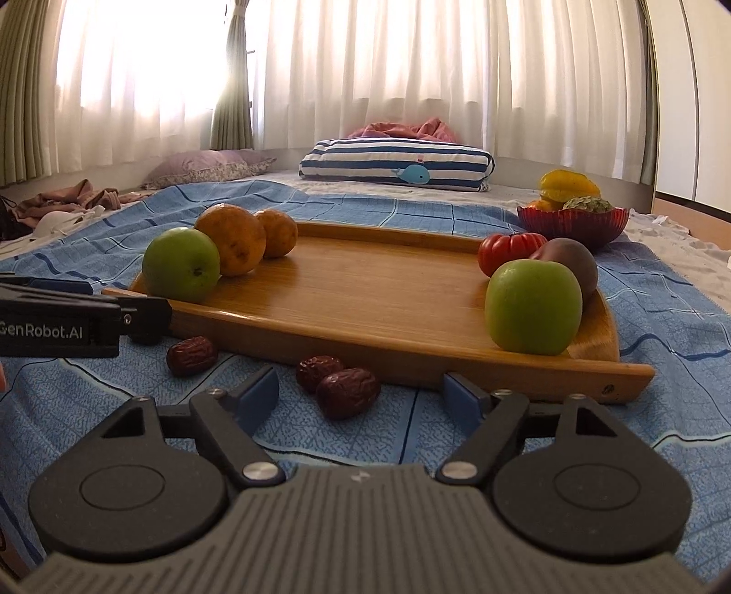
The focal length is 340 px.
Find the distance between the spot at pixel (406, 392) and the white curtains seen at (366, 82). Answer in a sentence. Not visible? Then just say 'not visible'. The direct distance between the spot at pixel (406, 392) and the white curtains seen at (366, 82) works out to 1826 millimeters.
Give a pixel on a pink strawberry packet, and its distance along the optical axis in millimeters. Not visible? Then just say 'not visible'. not visible
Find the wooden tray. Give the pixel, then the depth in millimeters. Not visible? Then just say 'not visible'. (375, 292), 273 millimeters
